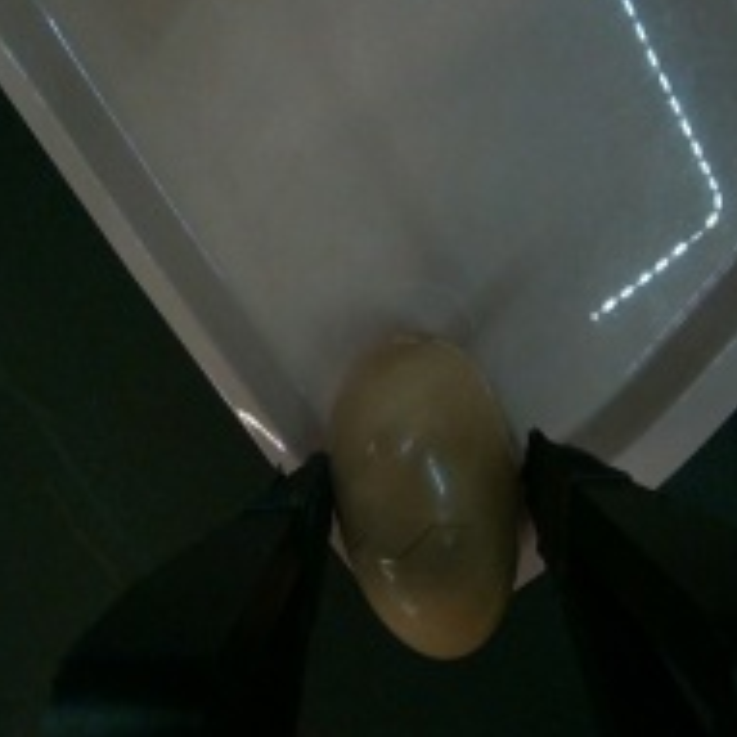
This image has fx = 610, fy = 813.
What is the Euclidean distance between the egg at (426, 491) and point (561, 414)? Answer in a sentence.
The direct distance between the egg at (426, 491) and point (561, 414) works out to 0.05 m.
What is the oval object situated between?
The two dark gripper fingers.
farther from camera: the egg at (426, 491) than point (480, 692)?
No.
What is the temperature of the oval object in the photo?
The photo cannot tell.
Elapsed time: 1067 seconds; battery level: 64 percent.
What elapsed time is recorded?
The recorded elapsed time is 1067 seconds.
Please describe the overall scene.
The image is dim and somewhat blurry, showing a glossy, brownish oval object between two dark gripper fingers. Behind it is a pale, shiny tray-like surface with a raised rim, which reflects a dotted line of light. The surroundings are a very dark green or black.
